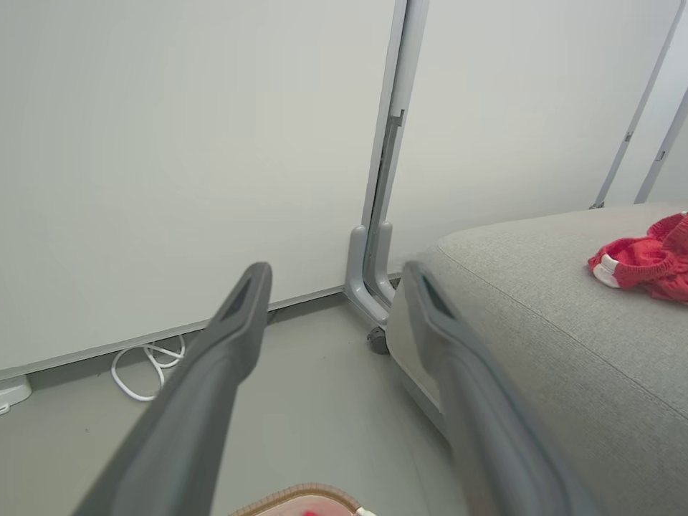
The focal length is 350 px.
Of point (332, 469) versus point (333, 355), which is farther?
point (333, 355)

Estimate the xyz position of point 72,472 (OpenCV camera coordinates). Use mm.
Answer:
(-404, 321, 514)

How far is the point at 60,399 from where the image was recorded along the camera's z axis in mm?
612

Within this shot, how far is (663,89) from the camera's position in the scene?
113.5cm

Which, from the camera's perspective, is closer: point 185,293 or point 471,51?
point 185,293

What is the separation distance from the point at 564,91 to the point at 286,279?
0.931m

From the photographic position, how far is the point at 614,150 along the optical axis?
128.0 centimetres

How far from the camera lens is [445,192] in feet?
2.992

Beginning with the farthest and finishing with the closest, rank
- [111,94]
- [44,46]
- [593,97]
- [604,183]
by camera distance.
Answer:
[604,183], [593,97], [111,94], [44,46]

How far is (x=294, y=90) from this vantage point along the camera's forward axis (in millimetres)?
590

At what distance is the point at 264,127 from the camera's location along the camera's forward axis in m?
0.594

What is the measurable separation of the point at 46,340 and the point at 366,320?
63.8 cm

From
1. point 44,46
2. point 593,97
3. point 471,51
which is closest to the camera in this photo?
point 44,46

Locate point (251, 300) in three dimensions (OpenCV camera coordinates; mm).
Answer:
(-24, 11, 91)

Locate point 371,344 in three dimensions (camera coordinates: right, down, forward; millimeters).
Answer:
(65, 198, 811)

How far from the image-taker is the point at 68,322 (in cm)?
57.7

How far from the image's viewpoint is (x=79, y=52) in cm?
42.5

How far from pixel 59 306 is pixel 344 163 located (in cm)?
55.6

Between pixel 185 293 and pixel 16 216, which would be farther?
pixel 185 293

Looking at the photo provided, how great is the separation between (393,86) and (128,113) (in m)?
0.477

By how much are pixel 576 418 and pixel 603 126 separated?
1197 mm

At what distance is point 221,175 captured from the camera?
1.956 feet

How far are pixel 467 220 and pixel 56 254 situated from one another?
37.26 inches
